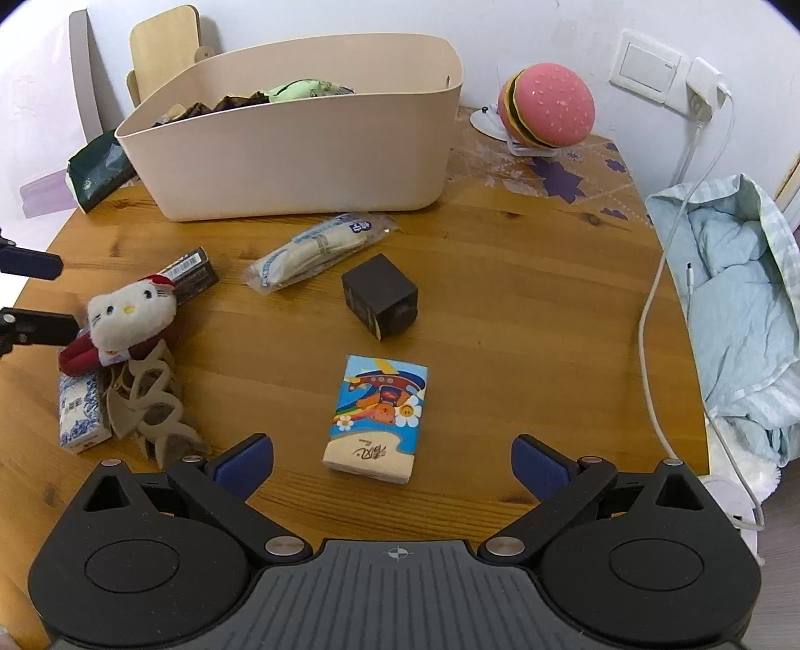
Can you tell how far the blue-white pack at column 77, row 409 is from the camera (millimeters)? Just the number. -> 190
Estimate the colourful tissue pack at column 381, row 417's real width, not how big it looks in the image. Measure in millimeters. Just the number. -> 45
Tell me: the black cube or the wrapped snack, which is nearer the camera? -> black cube
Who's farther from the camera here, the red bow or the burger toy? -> burger toy
